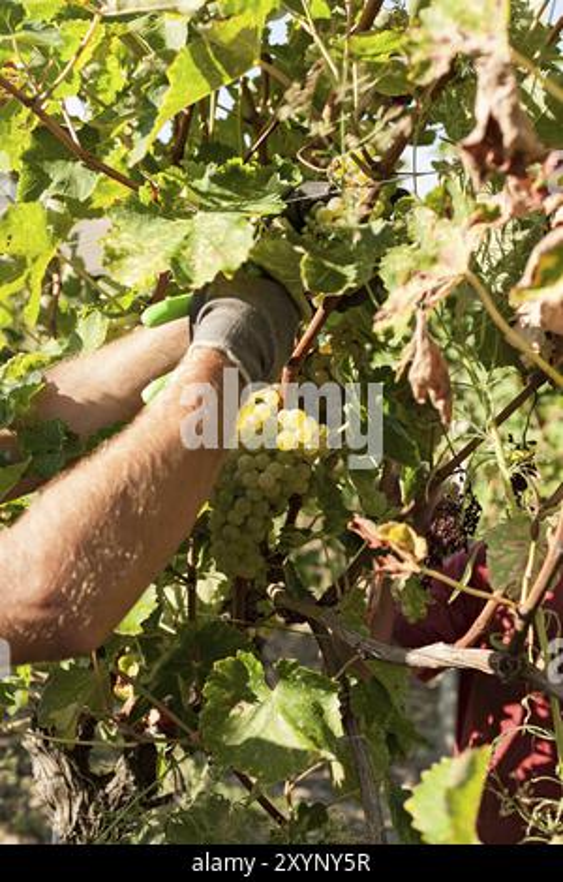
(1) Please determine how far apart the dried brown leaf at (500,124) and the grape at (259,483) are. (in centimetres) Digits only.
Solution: 57
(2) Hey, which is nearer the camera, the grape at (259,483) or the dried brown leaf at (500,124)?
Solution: dried brown leaf
